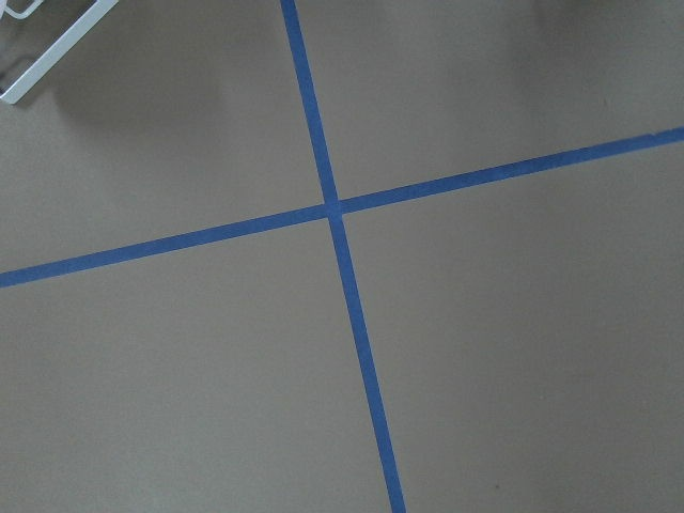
What distance is there between point (x=102, y=72) and point (x=671, y=36)? Answer in cm.
I'd say 40.5 cm.

Let me know the depth of point (x=351, y=199). Answer in cm.
About 35.3 cm from the camera.

I'd like the distance from the camera to point (x=515, y=137). Answer in cm.
Somewhere near 35.2 cm.

how far away is point (x=511, y=186) from point (x=154, y=353)
Answer in cm.
It's about 28.0 cm.

